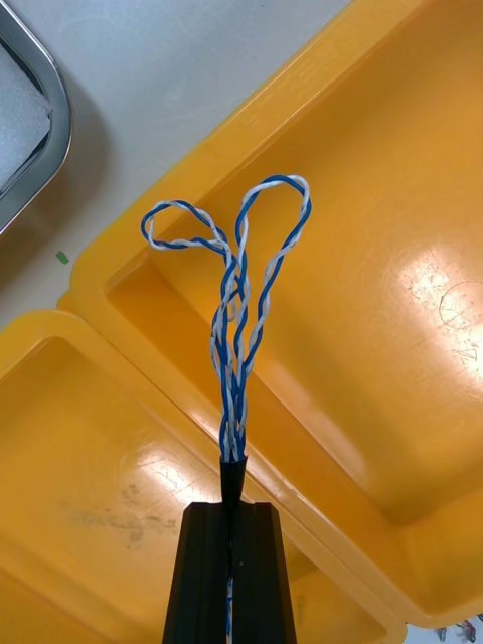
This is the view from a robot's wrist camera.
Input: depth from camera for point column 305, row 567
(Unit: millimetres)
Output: 345 millimetres
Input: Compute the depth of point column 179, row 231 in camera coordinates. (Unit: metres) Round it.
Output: 0.23 metres
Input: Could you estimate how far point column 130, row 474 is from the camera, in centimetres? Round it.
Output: 30 centimetres
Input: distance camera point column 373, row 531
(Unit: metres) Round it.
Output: 0.28 metres
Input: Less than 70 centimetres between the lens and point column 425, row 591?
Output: Yes
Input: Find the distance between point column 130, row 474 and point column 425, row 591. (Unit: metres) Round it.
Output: 0.23 metres
